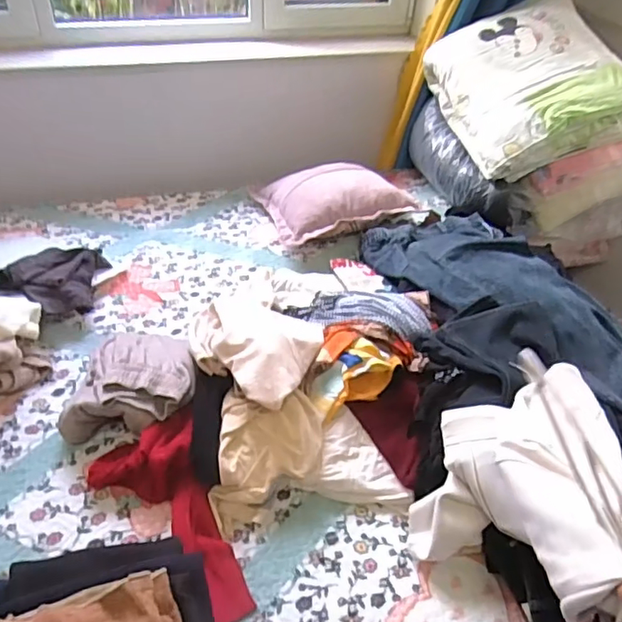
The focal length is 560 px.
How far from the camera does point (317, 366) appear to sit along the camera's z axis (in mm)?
1078

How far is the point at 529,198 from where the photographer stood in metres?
1.59

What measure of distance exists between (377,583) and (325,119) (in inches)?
71.13

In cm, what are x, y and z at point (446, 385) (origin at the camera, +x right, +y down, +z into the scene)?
(25.2, 13.8, 103.6)

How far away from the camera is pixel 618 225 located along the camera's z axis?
159.6 cm

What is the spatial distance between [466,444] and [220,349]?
0.46m

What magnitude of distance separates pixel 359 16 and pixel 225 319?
1.37 metres

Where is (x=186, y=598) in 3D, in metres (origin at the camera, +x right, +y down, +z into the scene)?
(-0.159, 0.367, 0.711)

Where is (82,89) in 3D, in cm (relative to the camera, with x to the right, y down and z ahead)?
(-77.9, -75.5, 189.7)

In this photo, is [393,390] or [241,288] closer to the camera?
[393,390]

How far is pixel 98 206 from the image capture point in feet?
5.65

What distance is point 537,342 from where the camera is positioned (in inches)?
43.95

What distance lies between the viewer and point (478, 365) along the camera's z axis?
1011 mm

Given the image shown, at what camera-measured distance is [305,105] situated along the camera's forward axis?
2193 mm

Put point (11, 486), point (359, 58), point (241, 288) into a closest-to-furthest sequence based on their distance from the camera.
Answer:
1. point (11, 486)
2. point (241, 288)
3. point (359, 58)

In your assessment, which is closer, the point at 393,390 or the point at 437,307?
the point at 393,390

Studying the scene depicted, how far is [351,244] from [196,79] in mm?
954

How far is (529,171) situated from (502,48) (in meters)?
0.35

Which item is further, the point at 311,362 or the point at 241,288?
the point at 241,288

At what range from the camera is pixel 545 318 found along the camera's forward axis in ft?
3.83

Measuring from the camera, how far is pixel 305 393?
3.494 ft

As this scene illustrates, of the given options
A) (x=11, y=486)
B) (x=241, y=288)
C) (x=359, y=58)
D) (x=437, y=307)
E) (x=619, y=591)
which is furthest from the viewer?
(x=359, y=58)

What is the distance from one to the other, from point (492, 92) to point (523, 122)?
0.14m
